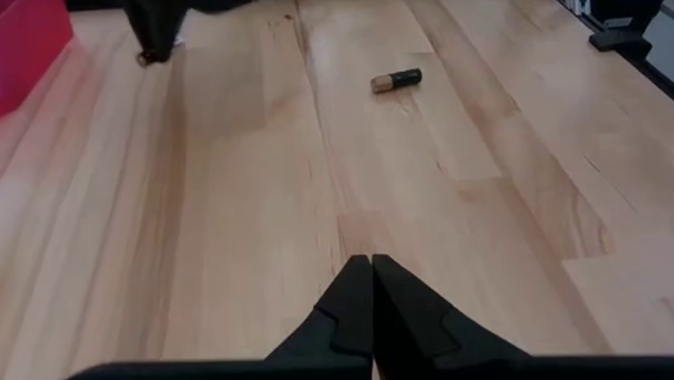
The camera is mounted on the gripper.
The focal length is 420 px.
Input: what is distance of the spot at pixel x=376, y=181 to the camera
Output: approx. 0.32 m
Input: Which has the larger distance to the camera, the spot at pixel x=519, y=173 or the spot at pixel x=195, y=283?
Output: the spot at pixel x=519, y=173
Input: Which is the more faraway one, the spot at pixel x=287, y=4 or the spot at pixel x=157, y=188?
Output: the spot at pixel x=287, y=4
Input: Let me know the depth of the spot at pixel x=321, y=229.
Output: approx. 0.29 m
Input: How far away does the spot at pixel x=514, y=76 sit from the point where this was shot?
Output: approx. 0.42 m
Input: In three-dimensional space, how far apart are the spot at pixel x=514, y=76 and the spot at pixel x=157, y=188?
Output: approx. 0.35 m
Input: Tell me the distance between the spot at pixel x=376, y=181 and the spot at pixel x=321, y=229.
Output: approx. 0.06 m
